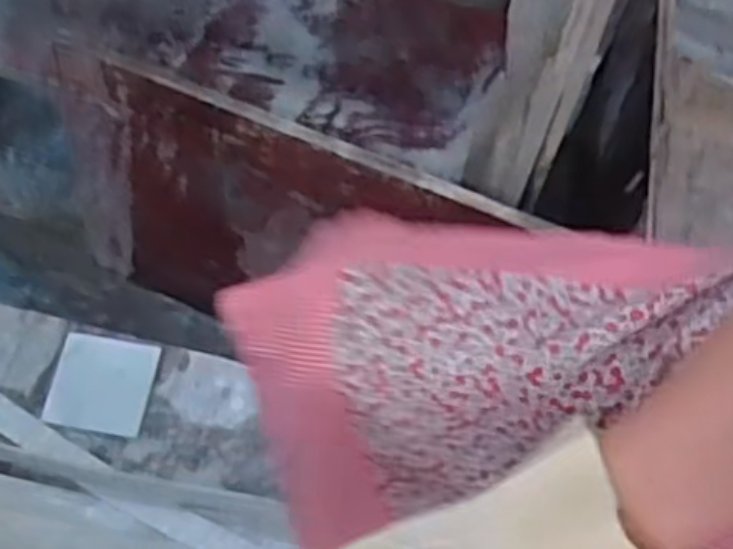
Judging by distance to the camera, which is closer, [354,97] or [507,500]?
[507,500]

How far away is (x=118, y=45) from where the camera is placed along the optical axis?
3.717ft

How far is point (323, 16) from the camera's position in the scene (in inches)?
46.31

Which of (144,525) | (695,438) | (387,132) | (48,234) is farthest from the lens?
(48,234)

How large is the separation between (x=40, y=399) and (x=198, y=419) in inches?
6.48

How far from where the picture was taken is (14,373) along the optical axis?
39.26 inches

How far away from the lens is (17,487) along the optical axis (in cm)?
92.9

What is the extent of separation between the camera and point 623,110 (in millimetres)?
1222

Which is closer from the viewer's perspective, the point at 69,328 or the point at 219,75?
the point at 69,328

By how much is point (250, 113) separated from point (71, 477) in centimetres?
39.8

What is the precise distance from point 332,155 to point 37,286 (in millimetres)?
551

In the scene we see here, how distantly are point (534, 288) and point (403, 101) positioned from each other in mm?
735

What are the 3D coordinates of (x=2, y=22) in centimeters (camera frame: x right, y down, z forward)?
(-42.3, -29.4, 111.2)

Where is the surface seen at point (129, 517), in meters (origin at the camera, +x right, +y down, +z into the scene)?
(-0.226, 0.232, 0.918)

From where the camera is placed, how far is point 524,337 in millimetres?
452

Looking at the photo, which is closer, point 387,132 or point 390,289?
point 390,289

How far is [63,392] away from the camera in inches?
38.97

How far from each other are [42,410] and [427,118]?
0.533 metres

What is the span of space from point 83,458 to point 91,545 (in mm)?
96

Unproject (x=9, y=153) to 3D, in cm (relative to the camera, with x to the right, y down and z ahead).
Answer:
(-51.9, -17.6, 139.3)

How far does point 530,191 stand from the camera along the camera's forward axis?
3.284ft

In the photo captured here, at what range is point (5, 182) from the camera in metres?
1.415

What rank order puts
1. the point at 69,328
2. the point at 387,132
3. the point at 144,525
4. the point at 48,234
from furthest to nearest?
the point at 48,234
the point at 387,132
the point at 69,328
the point at 144,525
